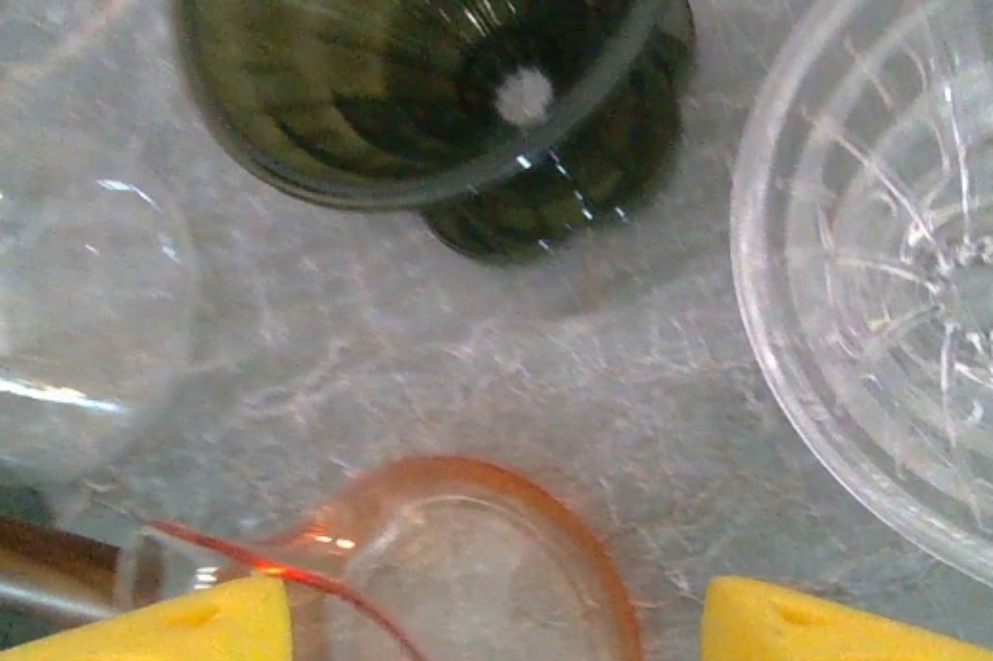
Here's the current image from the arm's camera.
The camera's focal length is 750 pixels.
Is the arm lined up on the dark green dripper near 428,31, give or take 3 centimeters? No.
Along the gripper's pointing direction, would the dark green dripper near 428,31 lie beyond a 6 centimeters advance? Yes.
